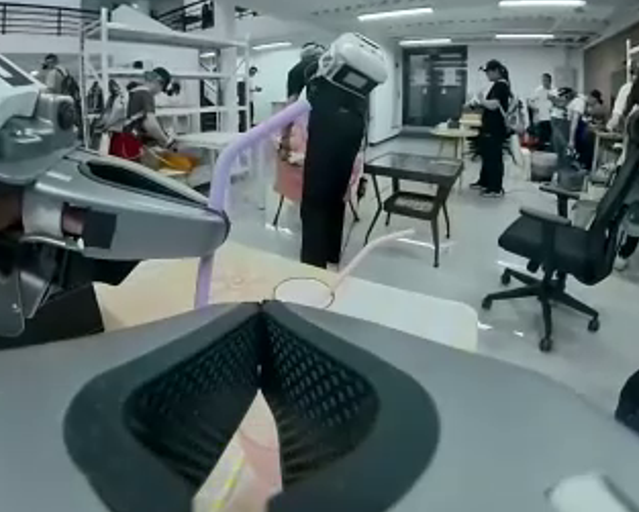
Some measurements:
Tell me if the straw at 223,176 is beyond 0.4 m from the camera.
no
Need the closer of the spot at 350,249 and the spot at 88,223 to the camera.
The spot at 88,223, it seems.
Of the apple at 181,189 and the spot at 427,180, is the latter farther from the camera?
I can't find the apple in this picture.
